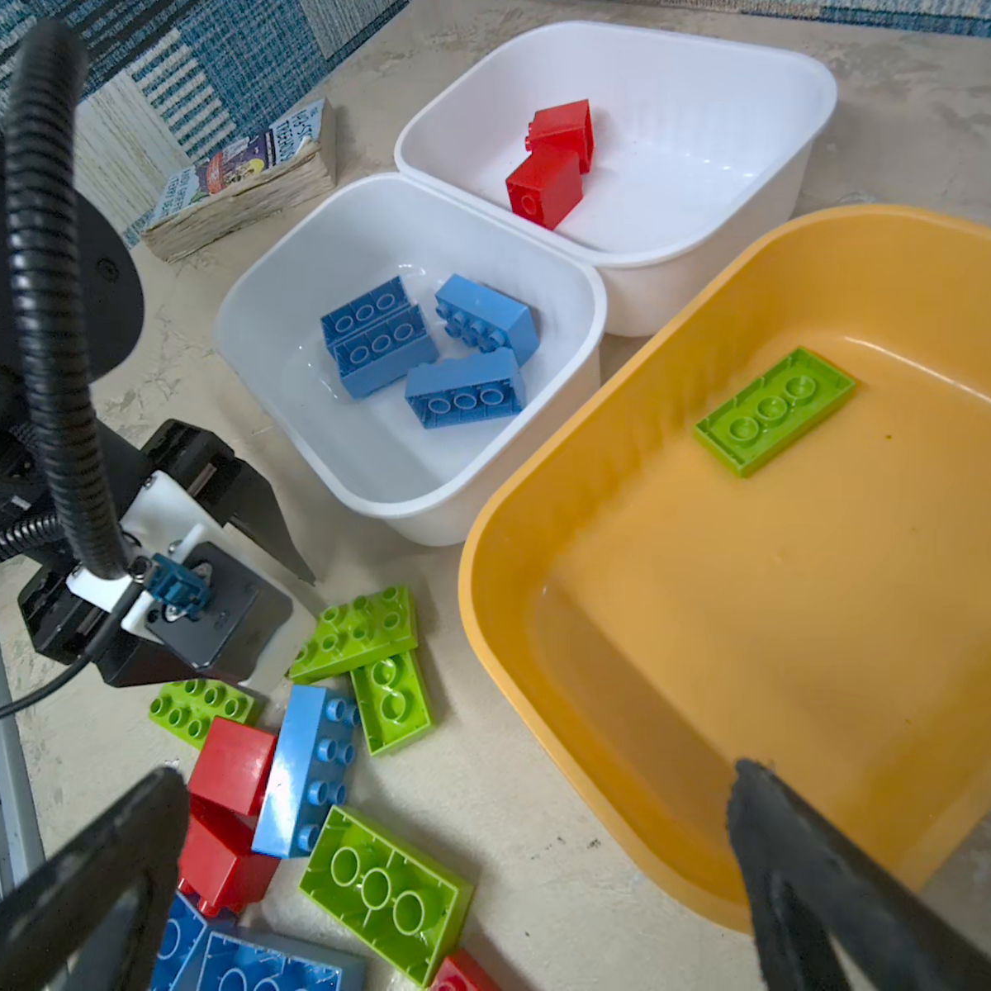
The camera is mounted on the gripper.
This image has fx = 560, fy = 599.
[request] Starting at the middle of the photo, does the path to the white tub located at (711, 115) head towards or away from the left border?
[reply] away from
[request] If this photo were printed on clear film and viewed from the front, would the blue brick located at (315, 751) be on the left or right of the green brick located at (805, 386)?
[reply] left
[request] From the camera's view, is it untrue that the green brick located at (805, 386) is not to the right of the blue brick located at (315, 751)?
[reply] yes
